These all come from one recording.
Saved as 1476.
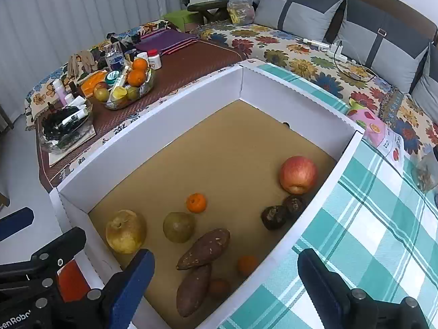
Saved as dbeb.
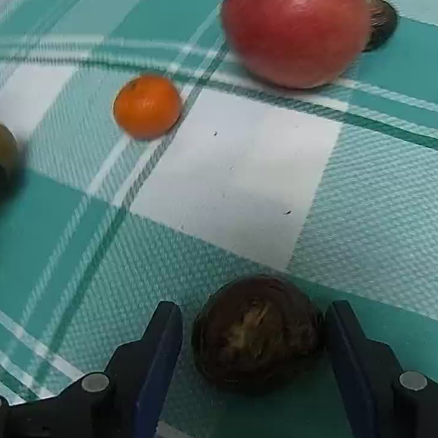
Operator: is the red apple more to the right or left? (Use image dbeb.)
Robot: right
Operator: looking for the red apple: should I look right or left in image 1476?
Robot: right
